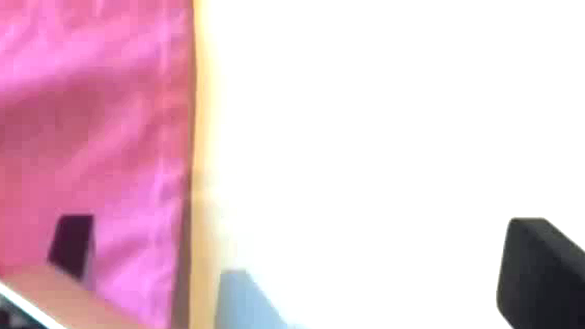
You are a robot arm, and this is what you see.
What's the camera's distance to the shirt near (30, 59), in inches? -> Approx. 8.5 in.
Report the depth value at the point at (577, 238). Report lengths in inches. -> Approx. 8.5 in.
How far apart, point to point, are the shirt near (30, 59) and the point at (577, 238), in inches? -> Approx. 6.2 in.
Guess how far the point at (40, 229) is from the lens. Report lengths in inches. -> Approx. 8.9 in.
